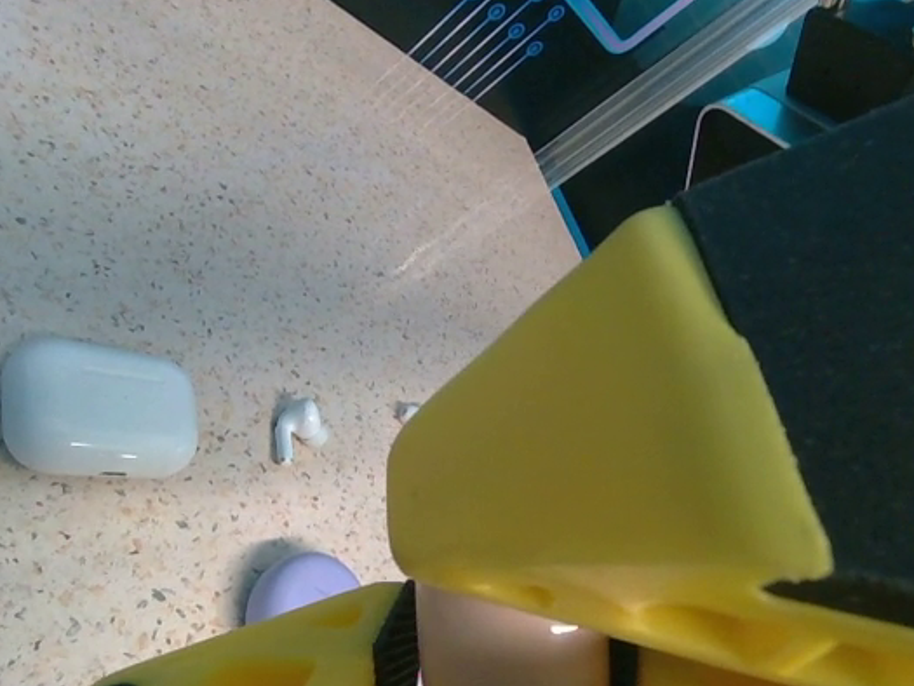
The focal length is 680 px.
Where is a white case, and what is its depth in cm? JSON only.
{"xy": [98, 410], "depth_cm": 21.0}
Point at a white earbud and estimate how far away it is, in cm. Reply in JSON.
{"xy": [298, 427], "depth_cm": 29.3}
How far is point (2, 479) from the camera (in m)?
0.20
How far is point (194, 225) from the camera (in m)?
0.31
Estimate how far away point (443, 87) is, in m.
0.68
